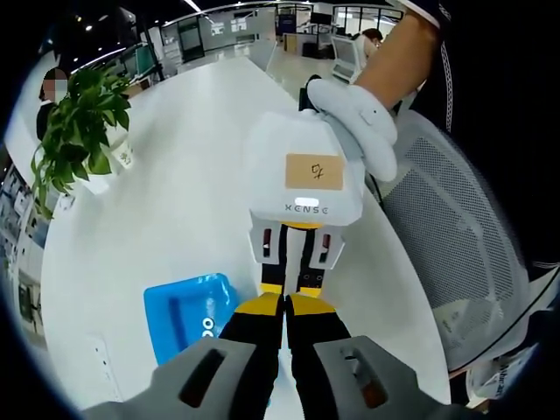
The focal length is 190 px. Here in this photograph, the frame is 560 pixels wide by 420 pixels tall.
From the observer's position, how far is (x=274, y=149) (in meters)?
0.08

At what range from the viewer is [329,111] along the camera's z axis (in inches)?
2.97

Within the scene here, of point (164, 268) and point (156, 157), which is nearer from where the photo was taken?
point (164, 268)

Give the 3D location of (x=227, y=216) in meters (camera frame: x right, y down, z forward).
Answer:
(-0.088, 0.010, 0.287)

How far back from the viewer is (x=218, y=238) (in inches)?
10.48

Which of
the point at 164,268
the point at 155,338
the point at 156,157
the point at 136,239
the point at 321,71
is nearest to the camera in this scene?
the point at 155,338

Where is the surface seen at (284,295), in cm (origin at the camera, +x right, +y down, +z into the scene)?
(0.2, 10.9, 22.1)

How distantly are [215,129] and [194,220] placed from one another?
0.27 meters

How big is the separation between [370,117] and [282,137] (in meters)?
0.04

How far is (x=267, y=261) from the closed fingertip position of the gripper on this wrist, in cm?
5.4

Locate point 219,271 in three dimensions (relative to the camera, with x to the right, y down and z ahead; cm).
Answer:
(-9.0, 8.6, 23.9)

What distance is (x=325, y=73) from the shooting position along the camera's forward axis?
2708 millimetres

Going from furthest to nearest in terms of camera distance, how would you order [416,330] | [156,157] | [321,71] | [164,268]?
1. [321,71]
2. [156,157]
3. [164,268]
4. [416,330]

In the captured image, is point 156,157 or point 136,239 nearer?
point 136,239

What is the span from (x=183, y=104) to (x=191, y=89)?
0.644 ft

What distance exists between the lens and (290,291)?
0.733 feet

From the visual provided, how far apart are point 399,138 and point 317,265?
0.830 feet

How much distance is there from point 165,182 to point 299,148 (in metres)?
0.36

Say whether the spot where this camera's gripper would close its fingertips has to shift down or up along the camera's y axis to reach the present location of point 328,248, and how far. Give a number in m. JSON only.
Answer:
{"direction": "up", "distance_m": 0.025}

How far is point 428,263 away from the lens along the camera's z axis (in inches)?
9.24

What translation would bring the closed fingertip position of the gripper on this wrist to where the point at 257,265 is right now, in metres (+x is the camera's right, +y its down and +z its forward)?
(-0.038, 0.017, 0.128)

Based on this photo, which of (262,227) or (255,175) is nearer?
(255,175)

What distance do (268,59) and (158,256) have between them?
3.381 ft

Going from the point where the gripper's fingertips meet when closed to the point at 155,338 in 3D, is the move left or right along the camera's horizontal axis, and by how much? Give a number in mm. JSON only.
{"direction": "left", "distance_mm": 158}

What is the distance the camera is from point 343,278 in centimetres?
22.9

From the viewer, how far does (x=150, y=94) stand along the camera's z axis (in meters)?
0.78

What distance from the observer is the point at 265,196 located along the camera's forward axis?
0.273 ft
